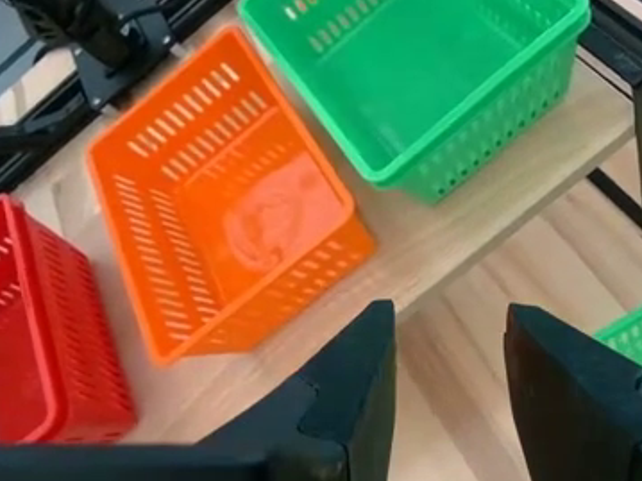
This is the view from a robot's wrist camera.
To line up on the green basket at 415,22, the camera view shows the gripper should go up.
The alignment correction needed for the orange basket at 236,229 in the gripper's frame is 4.2 inches left and 2.7 inches down.
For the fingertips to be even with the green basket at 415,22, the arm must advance 10.1 inches.
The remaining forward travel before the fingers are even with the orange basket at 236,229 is 8.8 inches.
